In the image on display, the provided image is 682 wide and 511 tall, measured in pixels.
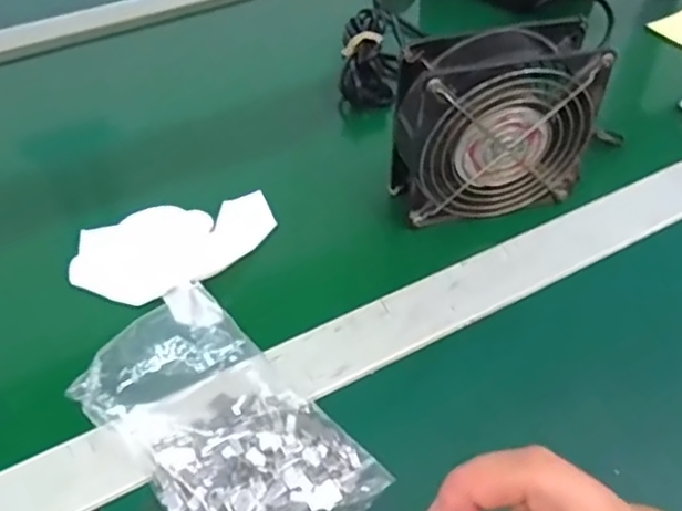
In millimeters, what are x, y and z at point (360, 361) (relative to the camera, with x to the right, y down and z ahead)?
(11, 59, 378)

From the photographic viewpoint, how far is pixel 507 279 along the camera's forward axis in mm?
417

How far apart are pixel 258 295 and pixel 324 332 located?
2.247 feet

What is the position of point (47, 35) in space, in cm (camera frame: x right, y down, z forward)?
(-29.1, -21.8, 67.5)

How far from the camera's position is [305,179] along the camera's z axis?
101.9 centimetres

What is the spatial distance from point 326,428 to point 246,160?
72.2cm

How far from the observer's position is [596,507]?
209 mm

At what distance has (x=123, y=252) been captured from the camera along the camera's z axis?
428 millimetres

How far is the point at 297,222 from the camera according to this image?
103.2 centimetres

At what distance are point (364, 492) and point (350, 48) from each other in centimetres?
39.3

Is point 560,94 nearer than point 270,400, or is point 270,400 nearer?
point 270,400

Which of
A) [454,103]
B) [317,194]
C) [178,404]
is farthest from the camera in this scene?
[317,194]

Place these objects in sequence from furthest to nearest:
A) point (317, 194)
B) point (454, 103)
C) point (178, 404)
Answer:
point (317, 194), point (454, 103), point (178, 404)

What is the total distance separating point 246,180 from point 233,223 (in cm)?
58.3

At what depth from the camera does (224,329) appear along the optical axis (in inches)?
14.29

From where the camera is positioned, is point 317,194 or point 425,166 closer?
point 425,166

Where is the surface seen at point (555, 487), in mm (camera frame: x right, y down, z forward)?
(67, 73, 215)

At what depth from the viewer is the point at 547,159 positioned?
1.483ft

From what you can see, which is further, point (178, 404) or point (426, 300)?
point (426, 300)

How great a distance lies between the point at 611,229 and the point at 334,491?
25.4cm

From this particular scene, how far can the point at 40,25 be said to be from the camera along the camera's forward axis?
669 mm

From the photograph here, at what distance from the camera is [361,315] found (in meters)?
0.401

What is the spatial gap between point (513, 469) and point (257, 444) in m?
0.148
